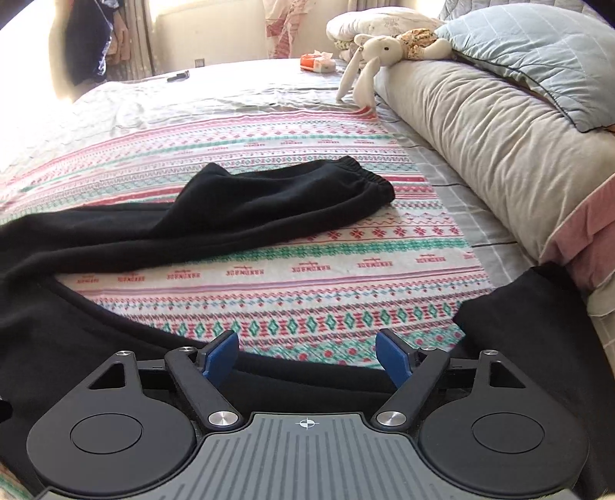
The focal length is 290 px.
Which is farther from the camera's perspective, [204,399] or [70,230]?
[70,230]

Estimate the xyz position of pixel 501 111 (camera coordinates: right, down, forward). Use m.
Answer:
(0.278, -0.224, 0.305)

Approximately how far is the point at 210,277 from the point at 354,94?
58.1 cm

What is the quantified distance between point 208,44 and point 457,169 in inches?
96.51

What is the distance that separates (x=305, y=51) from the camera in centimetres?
187.0

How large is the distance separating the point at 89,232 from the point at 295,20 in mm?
2324

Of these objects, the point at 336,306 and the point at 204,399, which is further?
the point at 336,306

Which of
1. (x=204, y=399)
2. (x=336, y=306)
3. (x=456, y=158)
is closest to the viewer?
(x=204, y=399)

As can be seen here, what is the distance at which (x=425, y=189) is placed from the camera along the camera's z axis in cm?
42.0

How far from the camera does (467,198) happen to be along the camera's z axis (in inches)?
16.22

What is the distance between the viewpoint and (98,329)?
223mm

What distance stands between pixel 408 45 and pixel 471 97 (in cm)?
32.9

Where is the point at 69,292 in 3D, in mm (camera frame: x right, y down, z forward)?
(-279, 30, 247)

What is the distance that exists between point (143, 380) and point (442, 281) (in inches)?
11.96

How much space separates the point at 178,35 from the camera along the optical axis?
164.2 centimetres

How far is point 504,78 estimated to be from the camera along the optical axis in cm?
35.5

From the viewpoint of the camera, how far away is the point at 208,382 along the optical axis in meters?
0.073

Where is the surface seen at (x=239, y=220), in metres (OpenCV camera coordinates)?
(-0.083, -0.054, 0.331)

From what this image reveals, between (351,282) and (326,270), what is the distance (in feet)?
0.095

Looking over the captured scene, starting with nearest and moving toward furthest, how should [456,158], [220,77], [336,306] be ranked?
1. [336,306]
2. [456,158]
3. [220,77]

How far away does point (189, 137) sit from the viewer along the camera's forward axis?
542 mm

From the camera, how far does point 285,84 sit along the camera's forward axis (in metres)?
0.836

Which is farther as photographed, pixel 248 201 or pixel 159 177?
pixel 159 177
